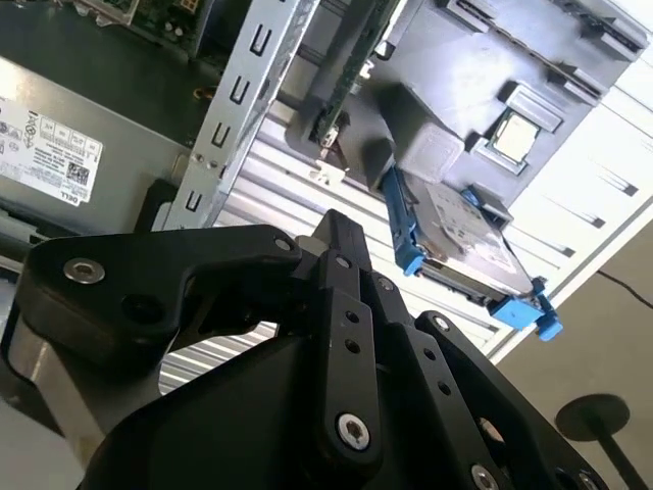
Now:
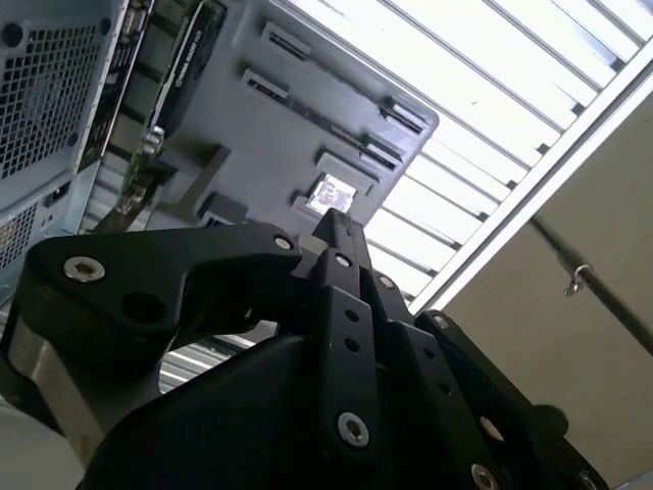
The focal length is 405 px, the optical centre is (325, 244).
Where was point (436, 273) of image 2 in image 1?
[602, 222]
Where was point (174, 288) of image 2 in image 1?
on the gripper
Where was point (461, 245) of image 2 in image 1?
[637, 189]
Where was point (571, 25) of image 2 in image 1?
out of view
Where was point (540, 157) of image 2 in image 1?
out of view
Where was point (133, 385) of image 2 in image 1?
on the gripper
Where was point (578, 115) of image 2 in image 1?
out of view
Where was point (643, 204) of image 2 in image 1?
out of view
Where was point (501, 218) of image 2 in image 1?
out of view
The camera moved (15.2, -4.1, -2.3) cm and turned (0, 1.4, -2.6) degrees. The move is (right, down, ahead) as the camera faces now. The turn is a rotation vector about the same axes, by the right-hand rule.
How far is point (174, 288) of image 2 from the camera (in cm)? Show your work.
Match in image 1: it moves with the camera, so can't triangulate
Estimated depth ≈ 7.7 cm
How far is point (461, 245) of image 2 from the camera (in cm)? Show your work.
Match in image 1: (637, 189)
Lens distortion: small
Without the rotation = (637, 189) rotated by (0, -1.4, 2.6) degrees = (624, 204)
Disparity in x = 624 − 461 = 163 px
Pixels from centre = 624 − 325 = 299 px
Depth = (focal length × move right − pixels from centre × move ahead) ÷ disparity = (405 × 15.2 − 299 × (-2.3)) ÷ 163 = (6156 − (-687.7)) ÷ 163 = 6843.7 ÷ 163 = 42.0 cm
